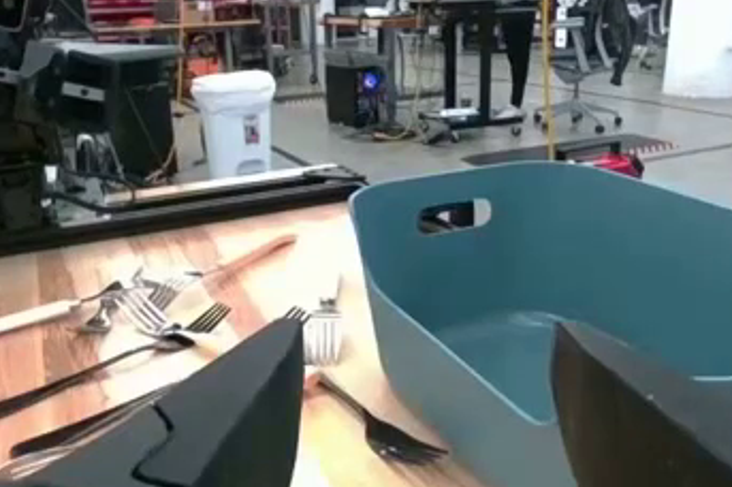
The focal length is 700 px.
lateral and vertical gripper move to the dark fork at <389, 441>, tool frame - right by 0.2 cm, then down by 17.9 cm
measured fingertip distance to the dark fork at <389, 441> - 27.7 cm
